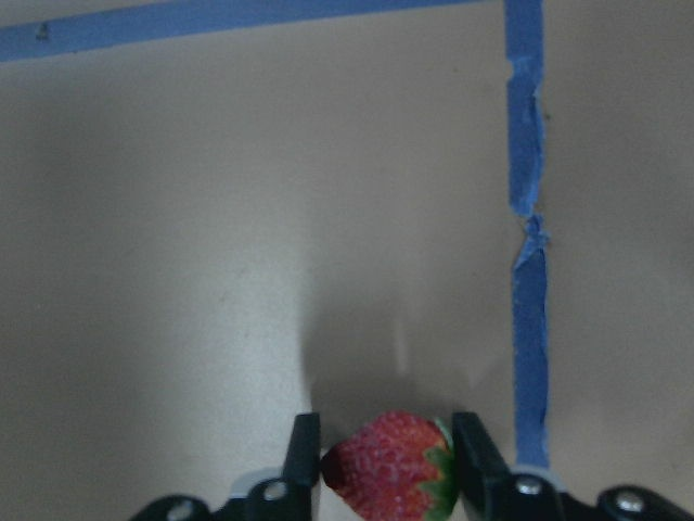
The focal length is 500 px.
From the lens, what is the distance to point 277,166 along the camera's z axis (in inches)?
5.83

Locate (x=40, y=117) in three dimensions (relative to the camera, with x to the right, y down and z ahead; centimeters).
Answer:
(-9.5, -4.4, 15.4)

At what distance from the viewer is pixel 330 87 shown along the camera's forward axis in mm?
143

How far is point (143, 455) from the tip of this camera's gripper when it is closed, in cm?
8.1

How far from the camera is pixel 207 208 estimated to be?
15.2 cm

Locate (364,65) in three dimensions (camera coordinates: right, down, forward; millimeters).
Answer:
(5, -55, 141)

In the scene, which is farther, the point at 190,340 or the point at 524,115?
the point at 190,340

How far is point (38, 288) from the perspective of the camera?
16.2 cm

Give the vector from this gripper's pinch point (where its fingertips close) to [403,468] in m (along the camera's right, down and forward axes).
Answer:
(0.003, -0.001, -0.022)

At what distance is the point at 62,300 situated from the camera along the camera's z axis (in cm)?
16.2

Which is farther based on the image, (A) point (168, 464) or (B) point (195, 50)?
(A) point (168, 464)

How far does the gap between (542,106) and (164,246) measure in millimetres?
118

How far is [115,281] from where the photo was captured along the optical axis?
0.521 feet

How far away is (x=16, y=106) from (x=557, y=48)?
0.16m

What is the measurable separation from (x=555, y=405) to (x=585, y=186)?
0.06 meters

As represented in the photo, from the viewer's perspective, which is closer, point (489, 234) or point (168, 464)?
point (489, 234)

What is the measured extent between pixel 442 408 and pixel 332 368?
0.04 metres

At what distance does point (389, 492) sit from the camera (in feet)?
0.45

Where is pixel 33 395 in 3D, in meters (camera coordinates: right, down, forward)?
(-0.106, 0.045, 0.168)

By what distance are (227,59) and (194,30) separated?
12 millimetres

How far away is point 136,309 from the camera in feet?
0.52

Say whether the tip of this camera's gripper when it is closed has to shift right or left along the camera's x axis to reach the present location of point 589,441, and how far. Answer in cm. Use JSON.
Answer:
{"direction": "right", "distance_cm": 6.0}

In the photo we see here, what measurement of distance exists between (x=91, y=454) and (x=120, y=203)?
0.09 m

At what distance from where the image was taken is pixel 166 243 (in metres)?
0.15
